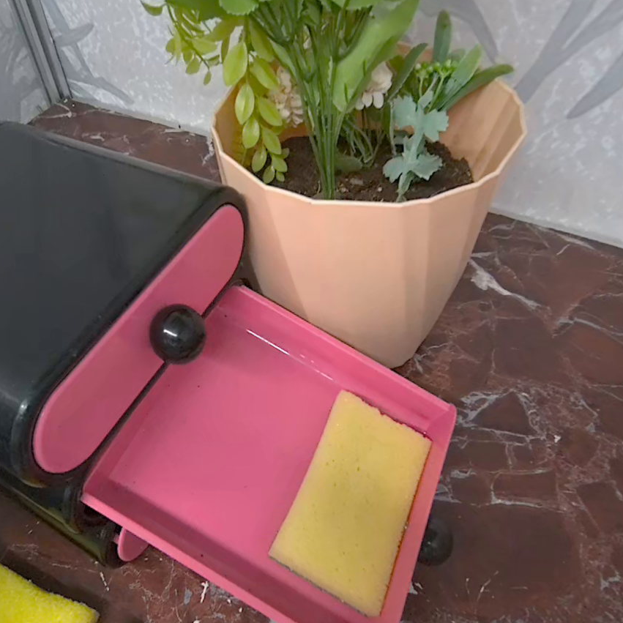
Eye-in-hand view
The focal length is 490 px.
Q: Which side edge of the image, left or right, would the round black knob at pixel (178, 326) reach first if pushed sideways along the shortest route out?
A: left
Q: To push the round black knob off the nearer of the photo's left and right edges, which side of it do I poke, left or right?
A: right
